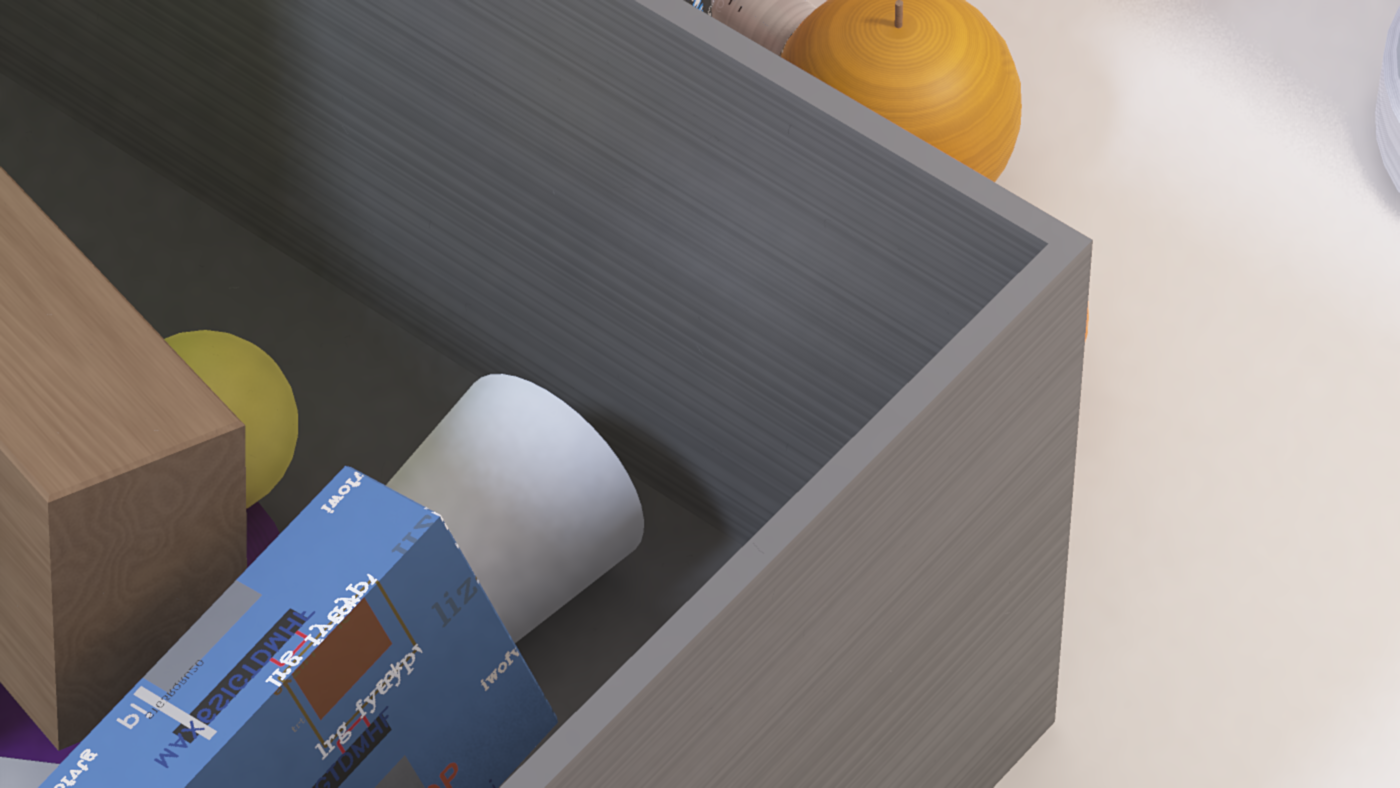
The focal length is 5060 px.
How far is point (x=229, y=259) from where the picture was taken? approximately 5.3 ft
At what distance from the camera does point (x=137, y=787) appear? approximately 4.2 ft
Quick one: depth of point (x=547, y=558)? approximately 4.9 ft
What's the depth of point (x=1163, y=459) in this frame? approximately 5.2 ft
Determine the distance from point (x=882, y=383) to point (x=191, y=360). approximately 0.7 ft
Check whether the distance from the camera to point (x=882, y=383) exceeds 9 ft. no
